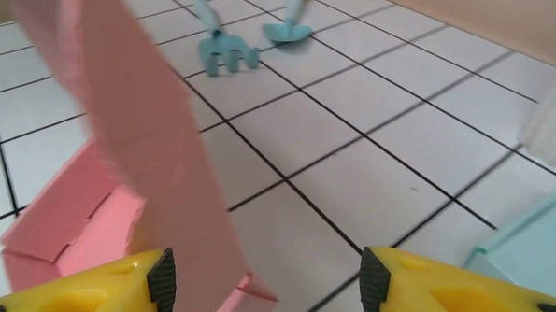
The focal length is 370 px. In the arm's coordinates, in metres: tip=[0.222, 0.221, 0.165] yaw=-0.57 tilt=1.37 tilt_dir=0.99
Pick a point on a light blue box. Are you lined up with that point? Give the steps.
Light blue box: at (520, 255)
Spot straight below the gripper: below the picture
Error right in the picture ~ 0.156 m
Error up in the picture ~ 0.077 m
Picture right, in the arm's axes = (cos(yaw), sin(yaw)) = (cos(-0.57), sin(-0.57)) = (0.842, -0.540)
Picture up, in the arm's axes = (-sin(yaw), cos(yaw)) = (0.540, 0.842)
Move = error right * picture right + error up * picture up = 0.156 * (0.842, -0.540) + 0.077 * (0.540, 0.842) = (0.173, -0.019) m
Goal = tip + move = (0.222, 0.221) + (0.173, -0.019) = (0.395, 0.202) m
Distance to move = sqrt(0.173**2 + (-0.019)**2) = 0.174 m
Lined up (within 0.02 m)? 0.174 >= 0.02, so no
